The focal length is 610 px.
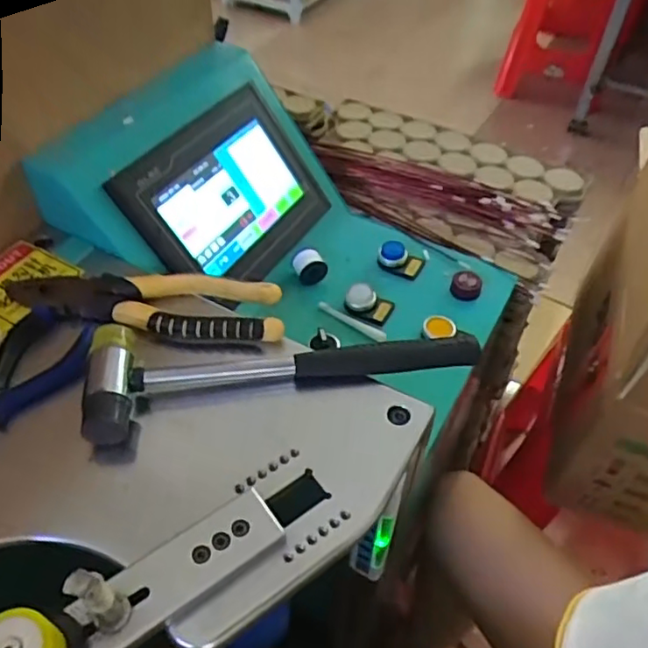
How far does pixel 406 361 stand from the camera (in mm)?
416

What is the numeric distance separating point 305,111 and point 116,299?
0.538 m

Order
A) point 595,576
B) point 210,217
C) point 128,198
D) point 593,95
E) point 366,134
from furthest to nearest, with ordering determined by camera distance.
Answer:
point 593,95 → point 595,576 → point 366,134 → point 210,217 → point 128,198

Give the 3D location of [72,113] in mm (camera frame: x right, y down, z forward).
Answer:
(-237, -198, 570)

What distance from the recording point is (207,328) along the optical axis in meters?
0.427

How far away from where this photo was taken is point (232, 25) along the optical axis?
8.330 feet

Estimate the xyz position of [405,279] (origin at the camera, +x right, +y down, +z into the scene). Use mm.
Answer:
(82, -45, 610)

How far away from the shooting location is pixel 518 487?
867mm

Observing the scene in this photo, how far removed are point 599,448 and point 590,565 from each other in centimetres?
75.9

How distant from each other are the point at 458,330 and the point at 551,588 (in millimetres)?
280

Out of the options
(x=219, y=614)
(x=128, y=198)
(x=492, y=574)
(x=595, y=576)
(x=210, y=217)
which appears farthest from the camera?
(x=595, y=576)

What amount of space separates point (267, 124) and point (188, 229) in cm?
15.7

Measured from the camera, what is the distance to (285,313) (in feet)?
1.913

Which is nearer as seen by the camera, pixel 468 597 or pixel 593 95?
pixel 468 597

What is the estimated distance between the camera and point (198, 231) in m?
0.541

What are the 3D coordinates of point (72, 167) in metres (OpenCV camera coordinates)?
(-0.196, -0.122, 0.472)

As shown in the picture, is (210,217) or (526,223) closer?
(210,217)

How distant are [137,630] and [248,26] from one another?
2.622 metres

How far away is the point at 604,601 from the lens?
364 mm

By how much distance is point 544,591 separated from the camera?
60.1cm

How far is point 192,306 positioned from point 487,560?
1.364 feet

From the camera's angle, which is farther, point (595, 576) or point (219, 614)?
point (595, 576)

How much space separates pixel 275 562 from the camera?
334 millimetres
